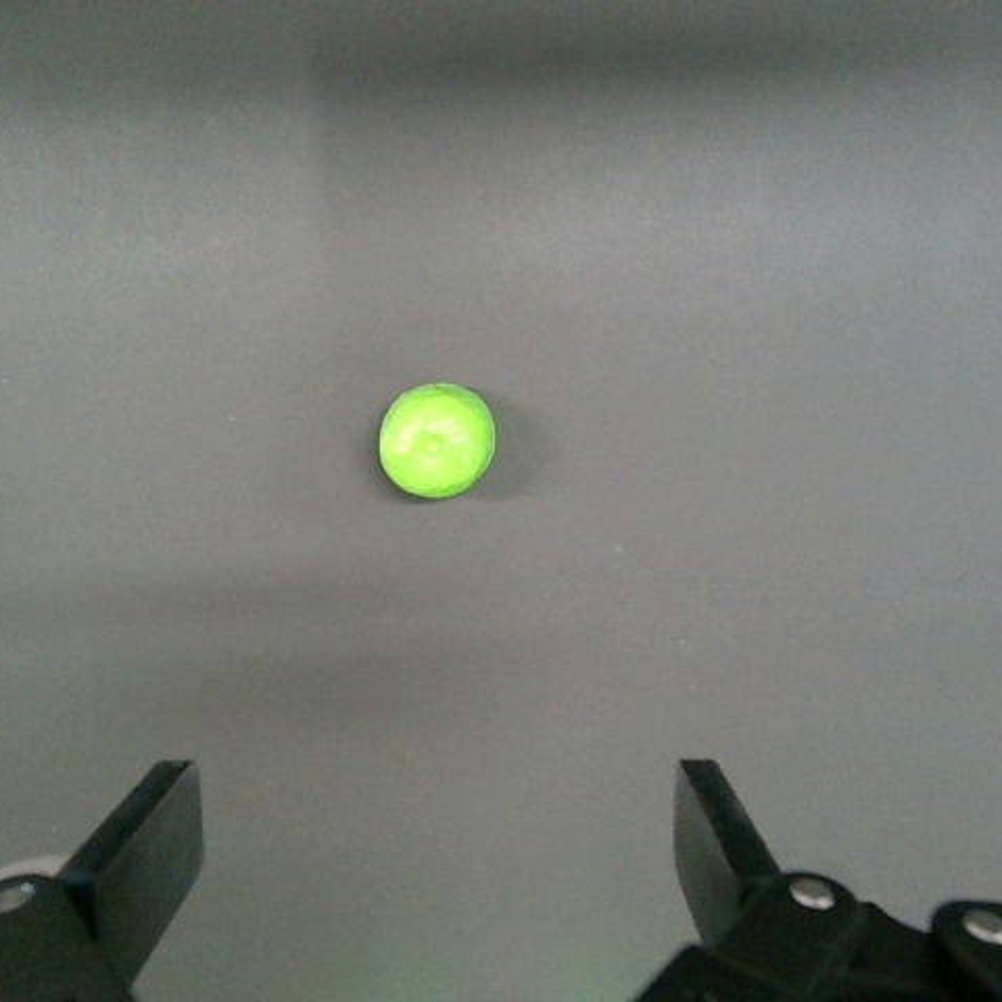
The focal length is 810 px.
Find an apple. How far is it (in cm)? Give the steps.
Position in the image: (439, 439)
Opposite edges: (378, 441), (495, 441)
Span in the image = 495 − 378 = 117 px
Actual span ≈ 7.6 cm
Distance from the camera = focal length × actual span ÷ span in the image = 810 × 7.6 ÷ 117 = 52.6 cm
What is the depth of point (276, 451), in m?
0.579
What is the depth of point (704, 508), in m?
0.580
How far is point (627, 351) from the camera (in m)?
0.559
